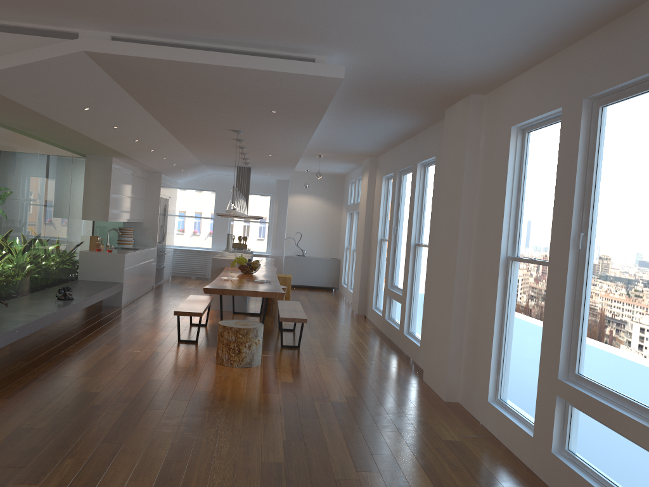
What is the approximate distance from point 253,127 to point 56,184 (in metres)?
2.97

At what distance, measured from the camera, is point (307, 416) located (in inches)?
170

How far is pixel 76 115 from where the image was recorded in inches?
211

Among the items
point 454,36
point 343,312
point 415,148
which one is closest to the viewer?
point 454,36

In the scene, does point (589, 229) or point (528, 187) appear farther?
point (528, 187)

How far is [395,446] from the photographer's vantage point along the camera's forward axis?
385cm

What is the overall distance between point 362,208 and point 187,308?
4329 millimetres

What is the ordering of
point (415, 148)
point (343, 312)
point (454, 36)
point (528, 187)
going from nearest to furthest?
point (454, 36), point (528, 187), point (415, 148), point (343, 312)

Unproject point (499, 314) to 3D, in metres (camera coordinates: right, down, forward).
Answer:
(1.36, 0.55, 4.35)

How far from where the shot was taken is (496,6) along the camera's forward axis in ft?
9.88

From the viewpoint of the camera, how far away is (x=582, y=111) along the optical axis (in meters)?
3.33

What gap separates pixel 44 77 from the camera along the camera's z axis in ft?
13.6

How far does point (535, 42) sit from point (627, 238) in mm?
1382

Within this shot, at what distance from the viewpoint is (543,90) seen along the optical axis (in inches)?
151

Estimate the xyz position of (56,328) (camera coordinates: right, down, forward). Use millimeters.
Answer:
(-3195, 1015, 6691)

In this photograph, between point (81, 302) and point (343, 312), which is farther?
point (343, 312)

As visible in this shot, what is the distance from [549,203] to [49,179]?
19.9 ft

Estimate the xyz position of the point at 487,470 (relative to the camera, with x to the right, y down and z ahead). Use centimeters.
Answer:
(103, 144, 356)

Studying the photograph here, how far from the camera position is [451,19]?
3.25m

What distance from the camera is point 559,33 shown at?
3.34 meters

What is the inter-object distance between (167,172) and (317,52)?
25.0 ft

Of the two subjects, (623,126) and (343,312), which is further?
(343,312)

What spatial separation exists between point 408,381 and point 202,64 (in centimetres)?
350
